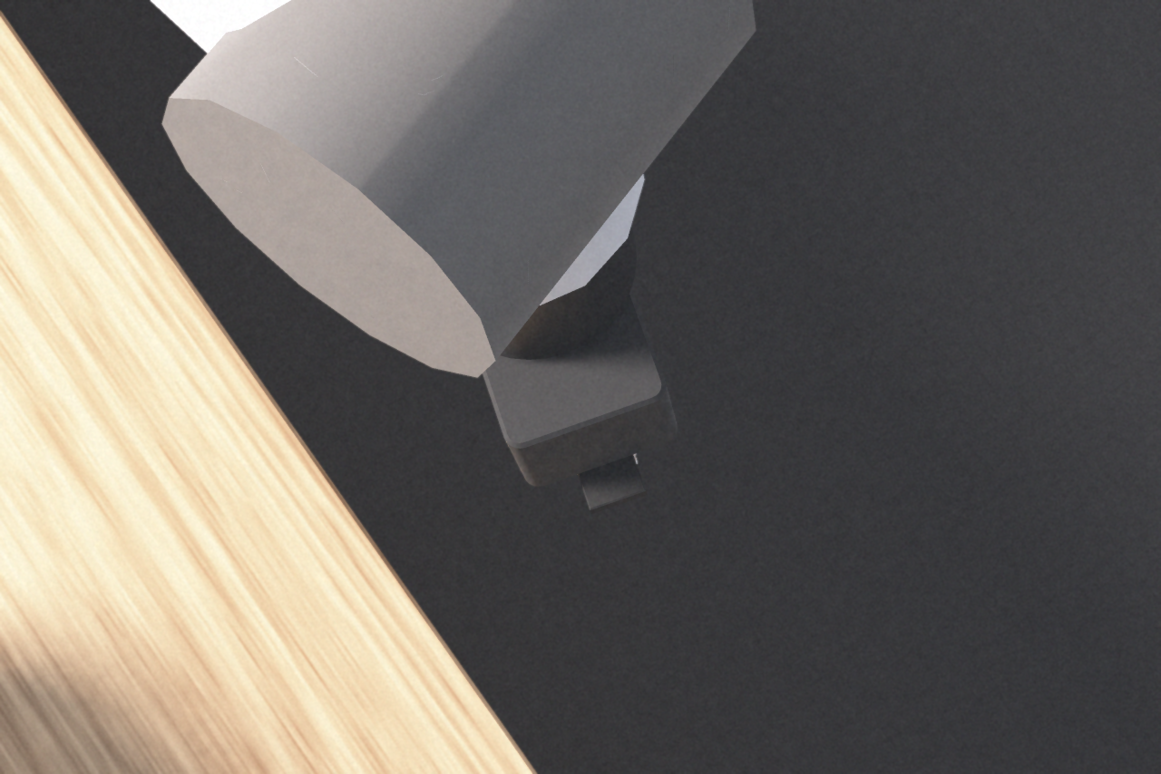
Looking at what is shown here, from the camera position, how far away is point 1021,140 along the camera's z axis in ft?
6.74

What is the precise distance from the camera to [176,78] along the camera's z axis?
6.649 feet

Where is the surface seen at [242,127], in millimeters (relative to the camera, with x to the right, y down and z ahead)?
(-79, -61, 608)

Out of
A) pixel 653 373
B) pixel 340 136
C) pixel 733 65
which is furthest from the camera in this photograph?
pixel 733 65

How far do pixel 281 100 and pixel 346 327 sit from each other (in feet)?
4.52

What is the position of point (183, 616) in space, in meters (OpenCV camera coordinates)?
(-0.178, 0.103, 1.162)

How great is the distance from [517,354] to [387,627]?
0.42m

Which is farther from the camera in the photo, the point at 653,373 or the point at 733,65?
the point at 733,65

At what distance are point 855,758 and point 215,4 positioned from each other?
1.35 meters

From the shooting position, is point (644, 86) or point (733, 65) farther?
point (733, 65)

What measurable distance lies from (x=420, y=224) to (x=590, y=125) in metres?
0.05

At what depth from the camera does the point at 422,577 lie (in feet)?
6.29

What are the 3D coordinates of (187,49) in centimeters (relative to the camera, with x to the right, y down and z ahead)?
(-30.9, -26.5, 203.5)

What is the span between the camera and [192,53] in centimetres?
203.4

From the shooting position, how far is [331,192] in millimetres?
606

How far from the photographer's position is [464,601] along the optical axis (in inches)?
75.32

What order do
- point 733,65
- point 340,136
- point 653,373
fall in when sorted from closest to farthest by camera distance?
point 340,136
point 653,373
point 733,65

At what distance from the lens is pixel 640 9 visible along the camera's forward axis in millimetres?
622

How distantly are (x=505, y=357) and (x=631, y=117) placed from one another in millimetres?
166

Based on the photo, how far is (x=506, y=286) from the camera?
61.6 centimetres

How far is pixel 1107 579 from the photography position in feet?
6.39

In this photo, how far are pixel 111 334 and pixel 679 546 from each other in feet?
2.64
